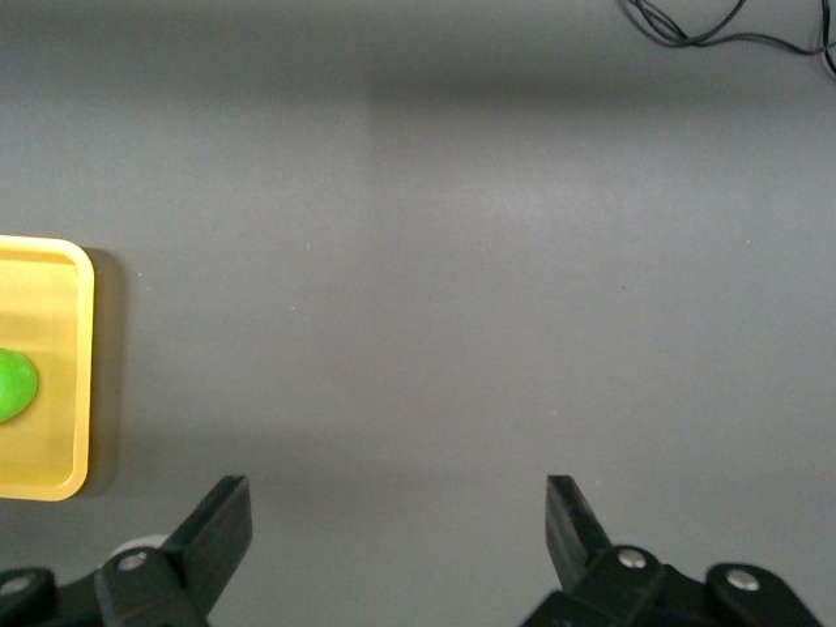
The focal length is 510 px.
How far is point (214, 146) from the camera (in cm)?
51.9
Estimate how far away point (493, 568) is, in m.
0.541
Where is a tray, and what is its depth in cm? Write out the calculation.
Position in the image: (45, 273)
Endpoints: (47, 239), (47, 499)
Apparent span = 499 - 239 = 260 px
Actual span ≈ 26.6 cm
Depth = focal length × actual span / apparent span = 510 × 26.6 / 260 = 52.2 cm
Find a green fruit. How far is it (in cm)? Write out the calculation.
Position in the image: (18, 378)
Endpoints: (18, 353), (18, 413)
Apparent span = 413 - 353 = 60 px
Actual span ≈ 6.0 cm
Depth = focal length × actual span / apparent span = 510 × 6.0 / 60 = 51.0 cm
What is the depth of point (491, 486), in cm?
53.5
